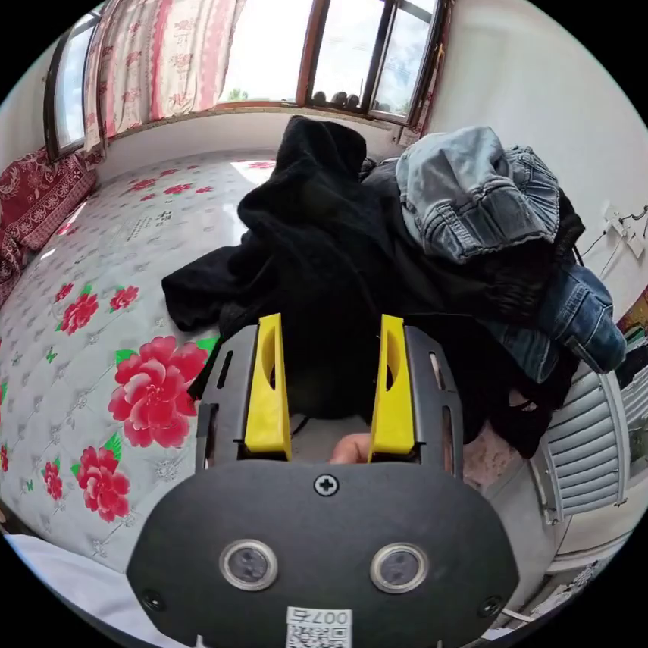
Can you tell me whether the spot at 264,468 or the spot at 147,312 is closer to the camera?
Comparing the spot at 264,468 and the spot at 147,312, the smaller distance from the camera belongs to the spot at 264,468.
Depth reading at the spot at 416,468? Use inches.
In camera coordinates, the spot at 416,468 has a depth of 2 in.
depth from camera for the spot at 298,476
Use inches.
Relative to the camera, the spot at 298,476 sits at a depth of 2 in.
